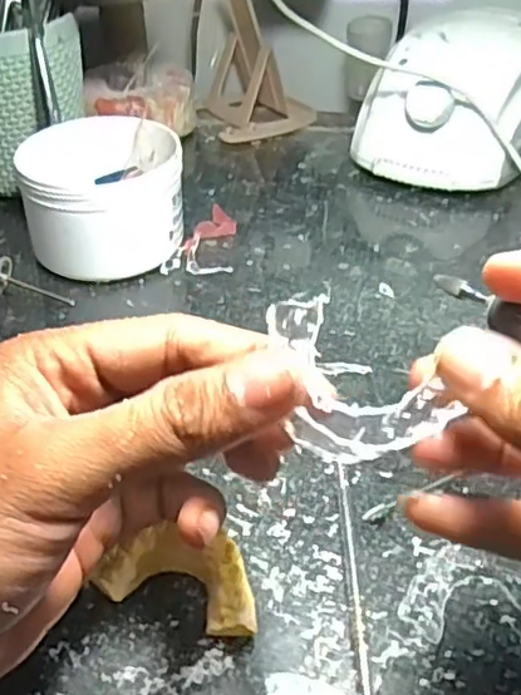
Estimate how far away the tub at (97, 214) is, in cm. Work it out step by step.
Edge pixels: (17, 185), (182, 185)
True size ≈ 9.6 cm
Apparent size = 182 - 17 = 165 px
Focal length ≈ 750 px
Distance = focal length * true size / apparent size = 750 * 9.6 / 165 = 43.6 cm
